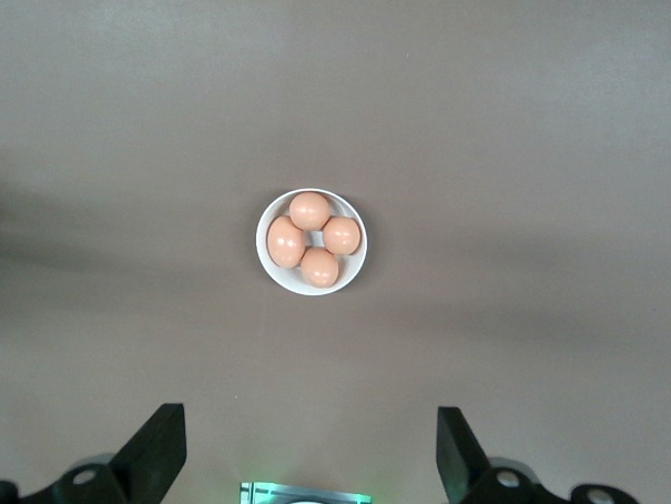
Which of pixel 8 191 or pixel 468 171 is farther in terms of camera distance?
pixel 8 191

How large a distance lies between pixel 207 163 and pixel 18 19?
0.779 feet

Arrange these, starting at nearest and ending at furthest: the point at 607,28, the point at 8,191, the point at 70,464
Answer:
the point at 607,28, the point at 8,191, the point at 70,464

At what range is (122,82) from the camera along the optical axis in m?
0.468

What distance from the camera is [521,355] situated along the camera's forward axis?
0.541 metres

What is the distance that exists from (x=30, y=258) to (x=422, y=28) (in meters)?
0.533

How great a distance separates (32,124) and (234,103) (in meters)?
0.233

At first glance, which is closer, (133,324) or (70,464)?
(133,324)

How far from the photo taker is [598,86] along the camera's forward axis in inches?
17.41

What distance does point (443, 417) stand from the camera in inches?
5.38

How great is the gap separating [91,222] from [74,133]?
0.103 m

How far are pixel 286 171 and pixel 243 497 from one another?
0.493 meters

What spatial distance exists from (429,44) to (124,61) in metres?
0.323

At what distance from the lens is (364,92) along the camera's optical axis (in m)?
0.457

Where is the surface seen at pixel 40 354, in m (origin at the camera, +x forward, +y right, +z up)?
(0.579, -0.398, -0.139)

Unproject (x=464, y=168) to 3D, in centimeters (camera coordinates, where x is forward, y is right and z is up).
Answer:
(47.5, 14.3, 9.3)

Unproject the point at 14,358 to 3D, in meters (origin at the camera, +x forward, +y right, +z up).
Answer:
(0.582, -0.435, -0.144)

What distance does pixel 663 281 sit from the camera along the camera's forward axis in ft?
1.643

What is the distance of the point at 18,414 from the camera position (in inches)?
24.05

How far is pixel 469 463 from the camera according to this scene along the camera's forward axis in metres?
0.112

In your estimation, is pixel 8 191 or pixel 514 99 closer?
pixel 514 99

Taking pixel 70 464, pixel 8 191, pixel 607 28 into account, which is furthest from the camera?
pixel 70 464

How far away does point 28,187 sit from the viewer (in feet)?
1.672
